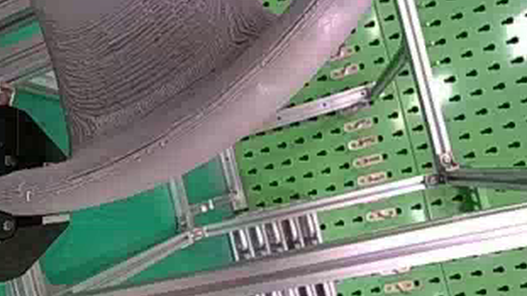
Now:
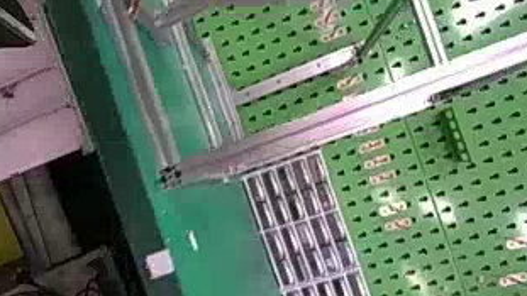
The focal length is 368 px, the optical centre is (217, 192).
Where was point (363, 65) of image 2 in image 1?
[375, 107]
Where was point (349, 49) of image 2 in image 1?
[360, 90]
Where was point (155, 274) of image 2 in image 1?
out of view
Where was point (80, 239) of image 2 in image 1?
hidden
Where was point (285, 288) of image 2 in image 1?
out of view
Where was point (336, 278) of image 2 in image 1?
out of view
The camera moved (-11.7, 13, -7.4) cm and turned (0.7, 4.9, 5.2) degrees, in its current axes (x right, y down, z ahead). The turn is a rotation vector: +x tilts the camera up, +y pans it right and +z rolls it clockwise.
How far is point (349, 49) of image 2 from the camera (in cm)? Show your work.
Same point in image 1: (360, 90)
Lens distortion: small
With the camera's turn undone = (360, 90) rotated by (-0.7, -4.9, -5.2) degrees = (315, 87)
Disparity in y = 87 - 49 = 38 px
Pixels from centre = 87 - 192 = -105 px
Depth = (focal length × move down - pixels from centre × move ahead) / disparity = (368 × 13 - (-105) × (-7.4)) / 38 = (4784 - 777) / 38 = 4007 / 38 = 105.4 cm
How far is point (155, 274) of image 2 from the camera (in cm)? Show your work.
Same point in image 1: out of view, so can't triangulate
Depth by eye ≈ 30.0 cm
